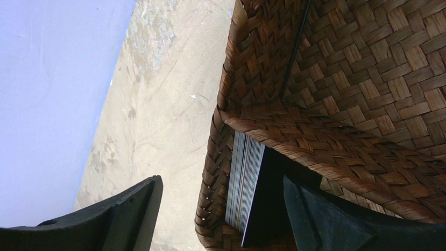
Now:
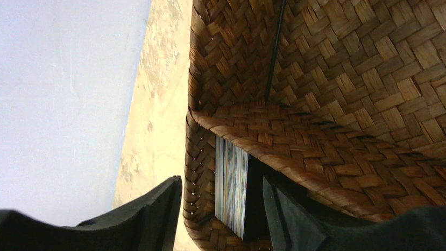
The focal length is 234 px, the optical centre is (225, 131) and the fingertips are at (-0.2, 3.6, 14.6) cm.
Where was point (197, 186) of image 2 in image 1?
[212, 190]
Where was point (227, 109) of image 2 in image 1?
[250, 109]
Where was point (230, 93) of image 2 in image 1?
[251, 93]
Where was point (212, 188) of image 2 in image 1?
[224, 192]
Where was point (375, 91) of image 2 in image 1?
[400, 99]
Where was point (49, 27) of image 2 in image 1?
out of view
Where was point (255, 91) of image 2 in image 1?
[272, 92]
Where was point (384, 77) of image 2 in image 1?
[412, 86]
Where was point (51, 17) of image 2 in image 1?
out of view
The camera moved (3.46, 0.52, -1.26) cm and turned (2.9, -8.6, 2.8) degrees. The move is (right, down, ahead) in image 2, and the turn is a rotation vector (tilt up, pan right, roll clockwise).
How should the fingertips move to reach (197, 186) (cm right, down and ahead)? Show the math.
Same point in image 1: (212, 190)
Lens distortion: small
With the camera's turn undone = (212, 190) rotated by (-2.9, 8.6, -2.8) degrees = (251, 203)
Parallax in x = 251 - 197 = 54 px
Pixels from centre = 251 - 225 = 26 px
Depth = (focal length · move right - pixels from centre · move ahead) / parallax = (234 · 3.46 - 26 · (-1.26)) / 54 = (809.64 - (-32.76)) / 54 = 842.4 / 54 = 15.6 cm
Right of the camera = (x - centre x) · depth / focal length = (197 - 225) · 15.6 / 234 = -1.9 cm
Down from the camera = (y - centre y) · depth / focal length = (186 - 131) · 15.6 / 234 = 3.7 cm
From the fingertips = (right, down, depth) - fingertips = (-1.9, 3.7, 15.6) - (-0.2, 3.6, 14.6) = (-1.7, 0.1, 1.0) cm
Is that point where the fingertips would close? maybe
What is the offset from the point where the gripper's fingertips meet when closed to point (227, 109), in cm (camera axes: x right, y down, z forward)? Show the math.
Same point in image 1: (250, 109)
Lens distortion: small
With the camera's turn undone = (250, 109) rotated by (-2.9, 8.6, -2.8) degrees = (285, 118)
Parallax in x = 285 - 227 = 58 px
Pixels from centre = 285 - 225 = 60 px
Depth = (focal length · move right - pixels from centre · move ahead) / parallax = (234 · 3.46 - 60 · (-1.26)) / 58 = (809.64 - (-75.6)) / 58 = 885.24 / 58 = 15.3 cm
Right of the camera = (x - centre x) · depth / focal length = (227 - 225) · 15.3 / 234 = 0.1 cm
Down from the camera = (y - centre y) · depth / focal length = (109 - 131) · 15.3 / 234 = -1.4 cm
From the fingertips = (right, down, depth) - fingertips = (0.1, -1.4, 15.3) - (-0.2, 3.6, 14.6) = (0.3, -5.0, 0.7) cm
Is that point where the fingertips would close? no
